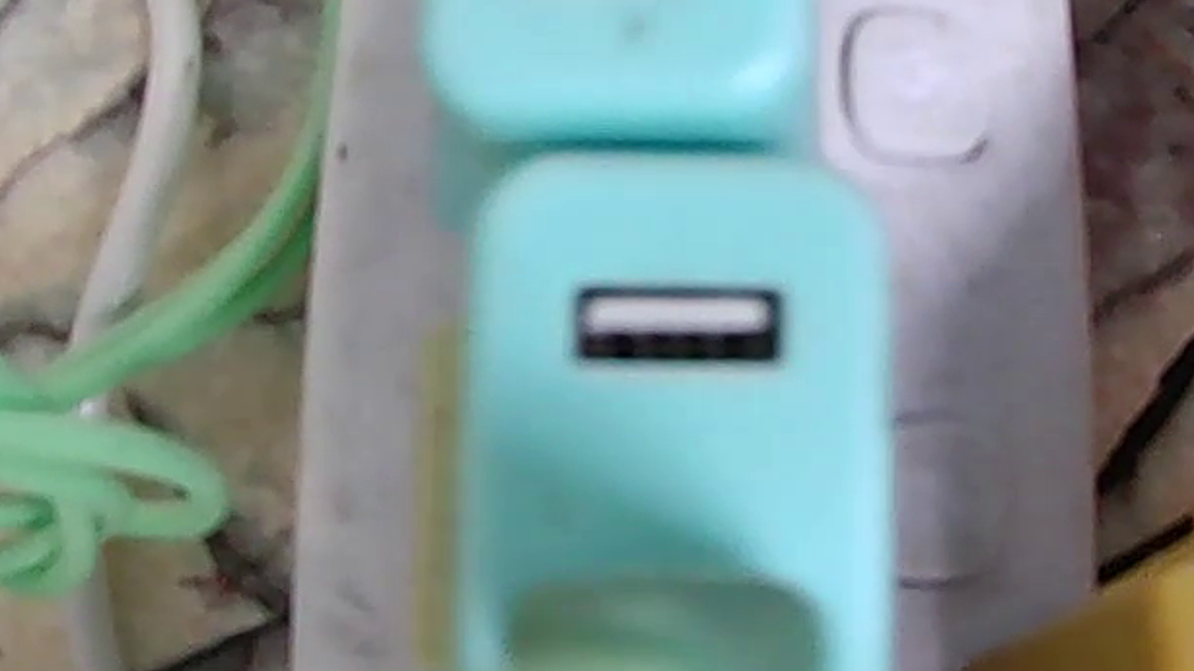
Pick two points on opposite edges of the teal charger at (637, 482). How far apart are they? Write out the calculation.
True size ≈ 2.6 cm
Endpoints: (460, 478), (891, 489)
Size in pixels = √((891 − 460)² + (489 − 478)²) = 431 px
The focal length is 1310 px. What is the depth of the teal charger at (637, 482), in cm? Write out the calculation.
Depth = focal length × true size / size in pixels = 1310 × 2.6 / 431 = 7.9 cm
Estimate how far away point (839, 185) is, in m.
0.08
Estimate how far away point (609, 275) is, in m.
0.08
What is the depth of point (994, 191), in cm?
12.7
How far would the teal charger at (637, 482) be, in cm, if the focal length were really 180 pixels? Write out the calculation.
Depth = focal length × true size / size in pixels = 180 × 2.6 / 431 = 1.1 cm
